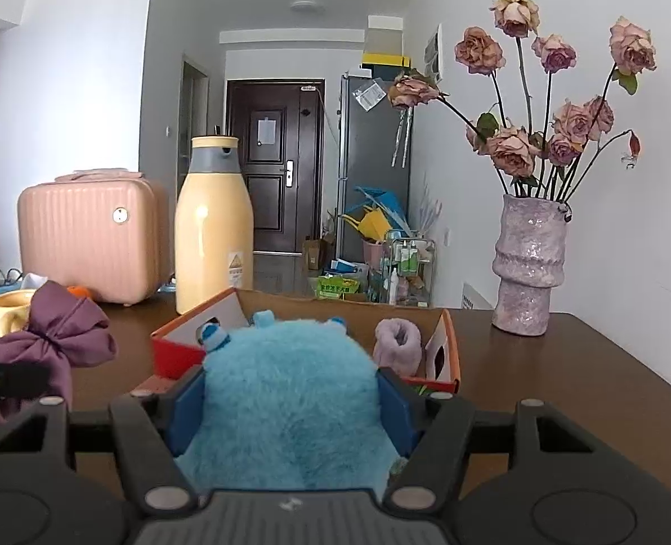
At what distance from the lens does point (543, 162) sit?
0.621 meters

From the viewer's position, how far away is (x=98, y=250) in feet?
2.216

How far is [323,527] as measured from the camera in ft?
0.163

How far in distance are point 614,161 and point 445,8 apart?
68.04 inches

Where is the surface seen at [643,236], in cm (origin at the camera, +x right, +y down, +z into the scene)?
(55.9, -6.5, 60.4)

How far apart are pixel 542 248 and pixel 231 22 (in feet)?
14.698

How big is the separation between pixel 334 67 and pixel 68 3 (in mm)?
3080

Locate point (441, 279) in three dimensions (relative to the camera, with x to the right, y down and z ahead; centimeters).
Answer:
(55.4, 3.6, 215.0)

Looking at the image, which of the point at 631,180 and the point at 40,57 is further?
the point at 40,57

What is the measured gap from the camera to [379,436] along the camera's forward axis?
0.120 metres

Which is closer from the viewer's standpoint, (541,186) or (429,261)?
(541,186)

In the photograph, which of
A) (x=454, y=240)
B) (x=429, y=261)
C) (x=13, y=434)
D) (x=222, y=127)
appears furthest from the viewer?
(x=222, y=127)

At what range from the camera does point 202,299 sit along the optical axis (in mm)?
681

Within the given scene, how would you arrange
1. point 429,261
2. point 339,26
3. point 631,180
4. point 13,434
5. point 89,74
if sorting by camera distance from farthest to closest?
1. point 339,26
2. point 89,74
3. point 429,261
4. point 631,180
5. point 13,434

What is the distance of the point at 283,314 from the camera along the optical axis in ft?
2.096

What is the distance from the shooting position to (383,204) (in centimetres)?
280.5

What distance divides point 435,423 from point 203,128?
14.985 feet

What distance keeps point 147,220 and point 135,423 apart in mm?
692

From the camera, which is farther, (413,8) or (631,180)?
(413,8)

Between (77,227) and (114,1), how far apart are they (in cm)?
289.3

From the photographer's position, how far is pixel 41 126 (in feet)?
8.498

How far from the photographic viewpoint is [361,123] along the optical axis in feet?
10.254

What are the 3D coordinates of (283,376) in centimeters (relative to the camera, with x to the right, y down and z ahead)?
(-1.5, 3.1, 12.0)
